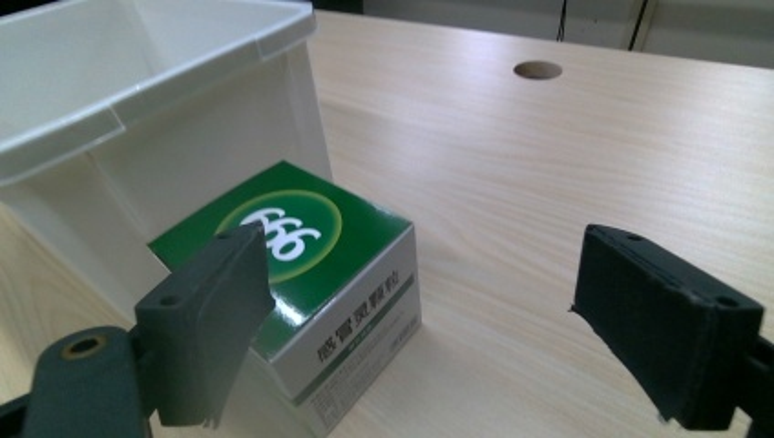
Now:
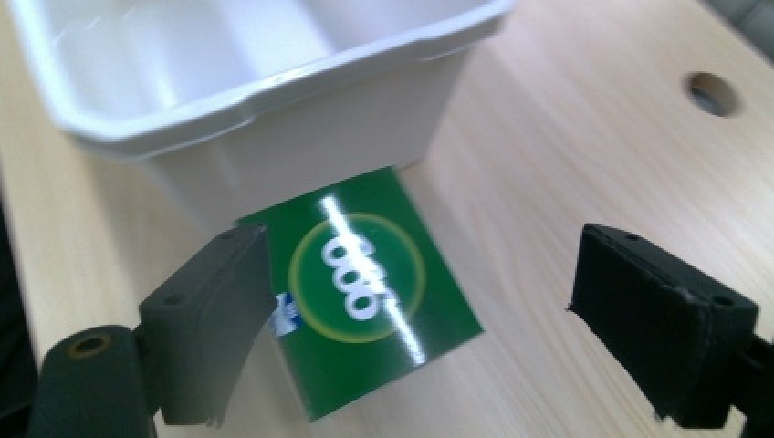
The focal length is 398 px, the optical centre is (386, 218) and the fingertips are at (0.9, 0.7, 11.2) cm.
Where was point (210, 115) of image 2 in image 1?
[85, 120]
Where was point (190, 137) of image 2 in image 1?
[69, 147]
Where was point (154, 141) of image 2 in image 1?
[32, 154]
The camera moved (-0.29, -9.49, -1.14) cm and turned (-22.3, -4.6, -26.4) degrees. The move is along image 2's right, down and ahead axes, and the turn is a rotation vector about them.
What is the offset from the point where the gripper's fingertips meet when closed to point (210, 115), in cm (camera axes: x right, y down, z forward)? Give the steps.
Match in image 1: (85, 120)
Lens distortion: small
With the camera's turn undone = (85, 120) rotated by (22.3, 4.6, 26.4) degrees = (187, -213)
Parallax in y = -213 - 115 = -328 px
Pixels from centre = -213 - 218 = -431 px
Depth = (focal length * move down - pixels from centre * move ahead) / parallax = (398 * (-9.49) - (-431) * (-1.14)) / (-328) = (-3777.02 - 491.34) / (-328) = -4268.36 / (-328) = 13.0 cm
Right of the camera = (x - centre x) * depth / focal length = (210 - 386) * 13.0 / 398 = -5.7 cm
Down from the camera = (y - centre y) * depth / focal length = (115 - 218) * 13.0 / 398 = -3.4 cm
Offset = (right, down, depth) - fingertips = (-5.7, -3.4, 13.0) - (0.9, 0.7, 11.2) = (-6.6, -4.1, 1.8) cm
If I closed now, would that point be between the fingertips? no
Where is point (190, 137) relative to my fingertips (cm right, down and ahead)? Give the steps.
Match in image 1: (69, 147)
Lens distortion: small
With the camera's turn undone = (69, 147) rotated by (22.3, 4.6, 26.4) degrees = (162, -183)
Parallax in y = -183 - 137 = -320 px
Pixels from centre = -183 - 218 = -401 px
Depth = (focal length * move down - pixels from centre * move ahead) / parallax = (398 * (-9.49) - (-401) * (-1.14)) / (-320) = (-3777.02 - 457.14) / (-320) = -4234.16 / (-320) = 13.2 cm
Right of the camera = (x - centre x) * depth / focal length = (190 - 386) * 13.2 / 398 = -6.5 cm
Down from the camera = (y - centre y) * depth / focal length = (137 - 218) * 13.2 / 398 = -2.7 cm
Offset = (right, down, depth) - fingertips = (-6.5, -2.7, 13.2) - (0.9, 0.7, 11.2) = (-7.4, -3.4, 2.0) cm
If I closed now, would that point be between the fingertips? no
